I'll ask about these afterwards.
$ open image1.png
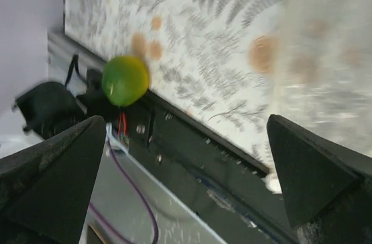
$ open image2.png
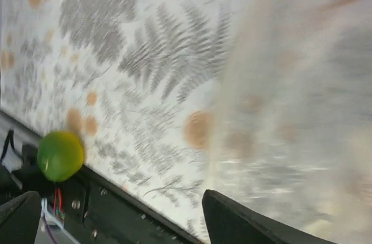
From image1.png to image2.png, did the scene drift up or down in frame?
down
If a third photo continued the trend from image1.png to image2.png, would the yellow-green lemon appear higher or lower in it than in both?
lower
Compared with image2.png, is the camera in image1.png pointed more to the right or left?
left
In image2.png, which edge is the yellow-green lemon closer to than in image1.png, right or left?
left
